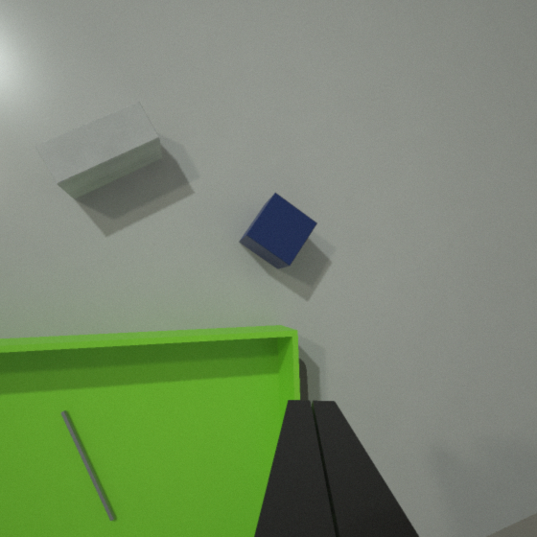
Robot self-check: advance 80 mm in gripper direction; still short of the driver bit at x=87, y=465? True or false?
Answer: true
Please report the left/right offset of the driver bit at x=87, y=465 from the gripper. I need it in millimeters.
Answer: left by 136 mm
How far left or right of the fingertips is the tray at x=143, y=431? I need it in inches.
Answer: left by 4.0 in
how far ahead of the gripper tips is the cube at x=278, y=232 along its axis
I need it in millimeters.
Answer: 189 mm
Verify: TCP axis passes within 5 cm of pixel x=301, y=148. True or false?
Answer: false
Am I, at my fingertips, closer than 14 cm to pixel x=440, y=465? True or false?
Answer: false
